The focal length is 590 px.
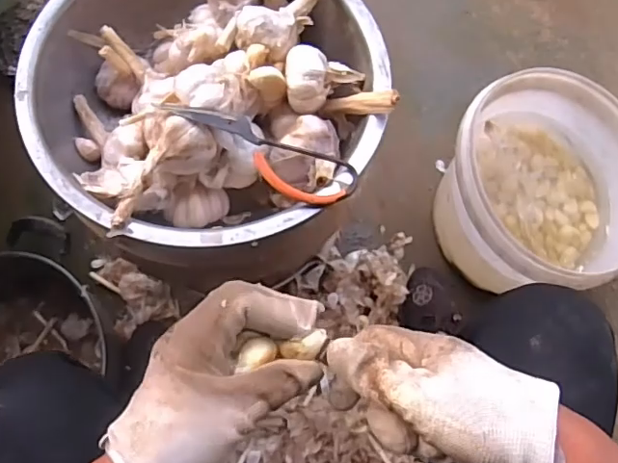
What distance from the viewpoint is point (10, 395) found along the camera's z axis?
1.202ft

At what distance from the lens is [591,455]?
10.01 inches

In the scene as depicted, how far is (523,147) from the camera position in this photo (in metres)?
0.805

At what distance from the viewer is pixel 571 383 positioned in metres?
0.375

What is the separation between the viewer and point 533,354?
385mm

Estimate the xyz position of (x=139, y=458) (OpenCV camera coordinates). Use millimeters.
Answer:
(-85, 114, 275)

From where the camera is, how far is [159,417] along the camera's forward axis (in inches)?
11.12

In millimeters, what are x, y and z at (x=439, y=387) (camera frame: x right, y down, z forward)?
(64, 73, 275)

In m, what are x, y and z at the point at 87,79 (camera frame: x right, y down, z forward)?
(-0.214, -0.159, 0.552)

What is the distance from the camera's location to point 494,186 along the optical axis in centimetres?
81.6

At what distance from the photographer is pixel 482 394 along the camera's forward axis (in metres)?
0.267

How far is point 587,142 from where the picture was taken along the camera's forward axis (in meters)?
0.779
